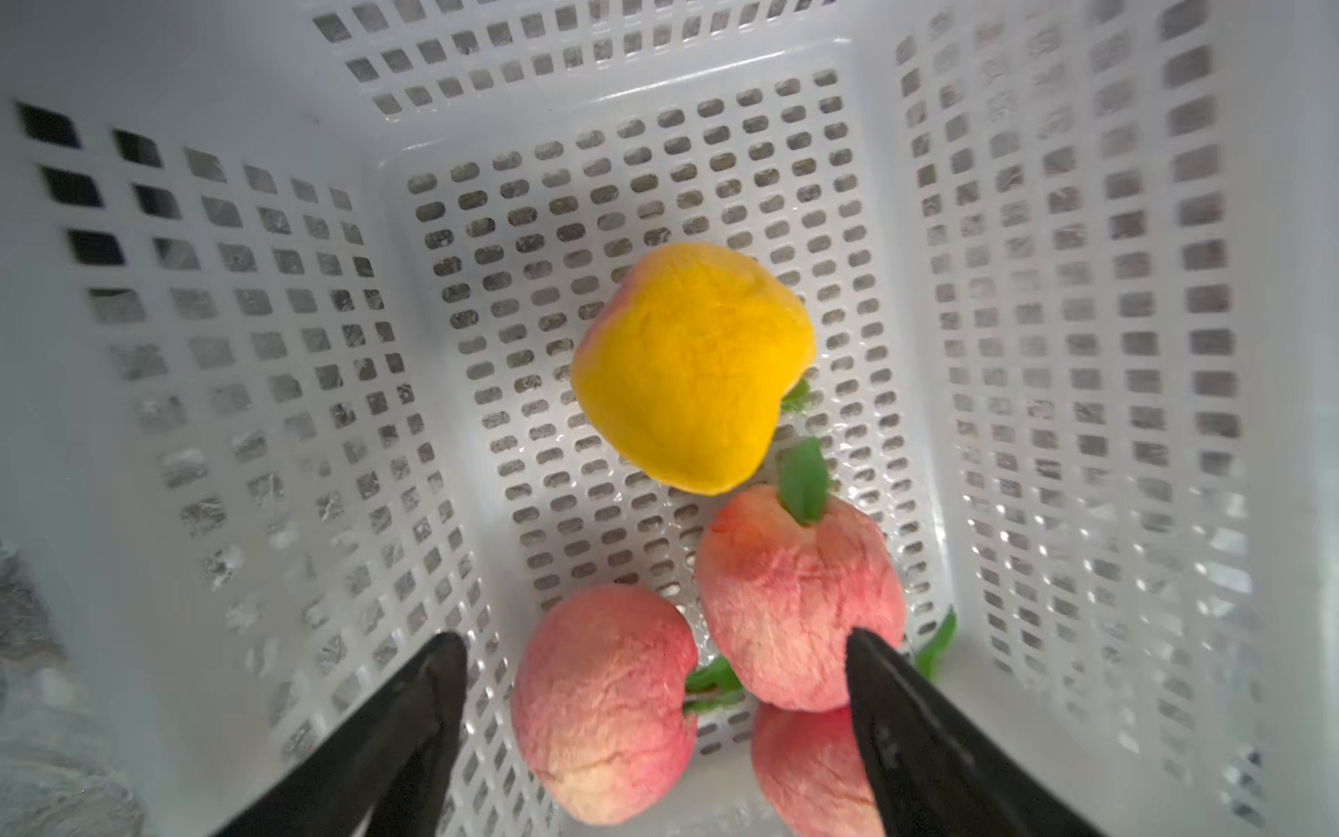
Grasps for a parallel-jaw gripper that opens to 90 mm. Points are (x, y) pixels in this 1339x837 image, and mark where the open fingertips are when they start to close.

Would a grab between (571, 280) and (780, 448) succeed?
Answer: Yes

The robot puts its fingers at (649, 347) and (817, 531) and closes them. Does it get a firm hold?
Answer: No

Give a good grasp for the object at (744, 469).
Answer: [[577, 280], [782, 432]]

